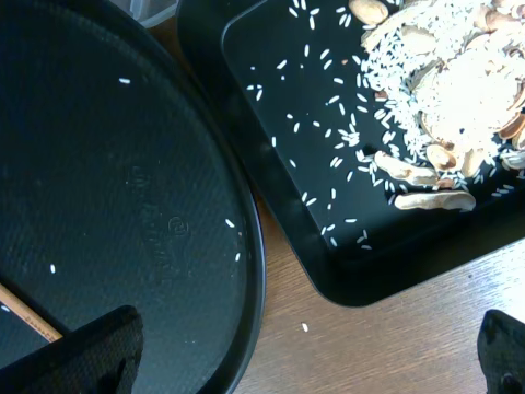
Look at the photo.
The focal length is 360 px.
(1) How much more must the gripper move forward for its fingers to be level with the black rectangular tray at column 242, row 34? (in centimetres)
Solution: 15.4 centimetres
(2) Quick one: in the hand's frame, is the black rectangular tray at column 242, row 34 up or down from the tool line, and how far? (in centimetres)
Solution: 7.1 centimetres up
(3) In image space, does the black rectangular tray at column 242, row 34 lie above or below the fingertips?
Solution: Above
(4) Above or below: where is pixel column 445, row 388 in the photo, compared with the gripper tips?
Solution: Below
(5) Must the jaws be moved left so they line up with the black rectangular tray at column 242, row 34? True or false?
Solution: True
